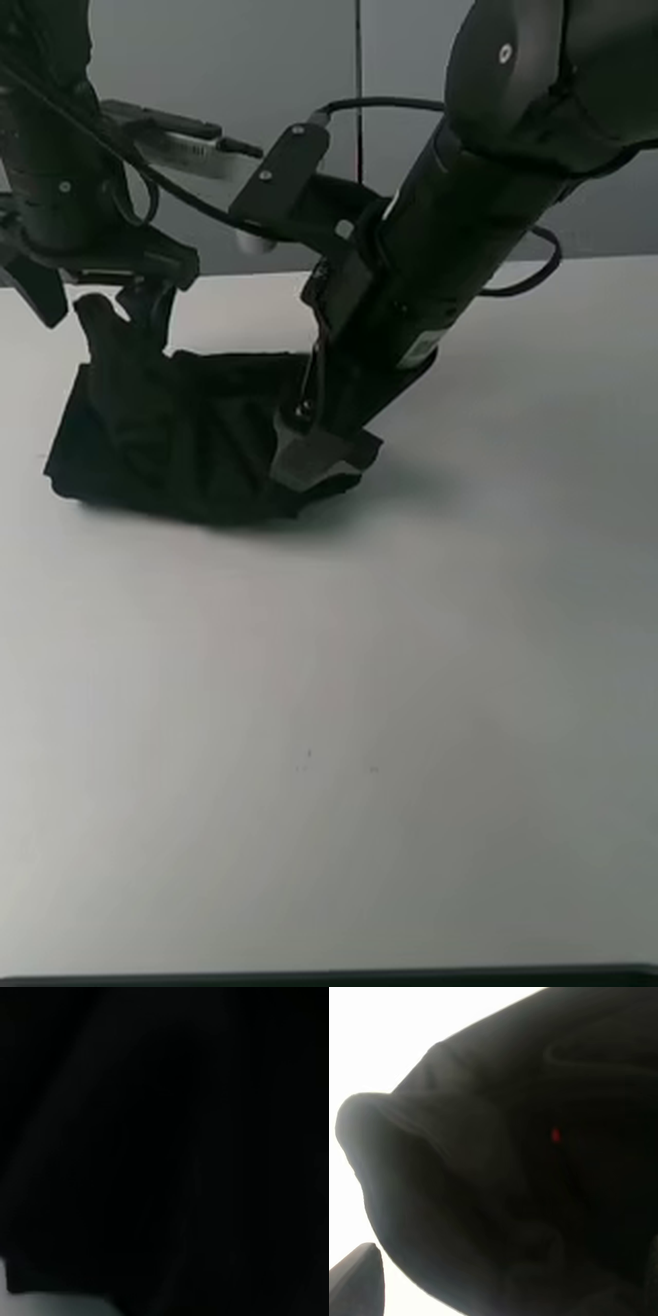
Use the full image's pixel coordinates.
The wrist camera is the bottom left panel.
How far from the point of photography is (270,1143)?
0.561 feet

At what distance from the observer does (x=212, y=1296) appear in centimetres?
15.8

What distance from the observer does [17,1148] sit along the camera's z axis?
0.161 m

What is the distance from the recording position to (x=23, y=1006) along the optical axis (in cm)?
15.9

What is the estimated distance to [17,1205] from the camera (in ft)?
0.523

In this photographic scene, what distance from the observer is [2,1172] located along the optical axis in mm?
162

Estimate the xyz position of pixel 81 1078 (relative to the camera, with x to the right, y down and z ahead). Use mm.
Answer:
(-13, -11, 157)

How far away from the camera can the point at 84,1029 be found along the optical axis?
15.9 cm

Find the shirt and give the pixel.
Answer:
[238,1044]

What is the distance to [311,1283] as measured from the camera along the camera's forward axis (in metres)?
0.168
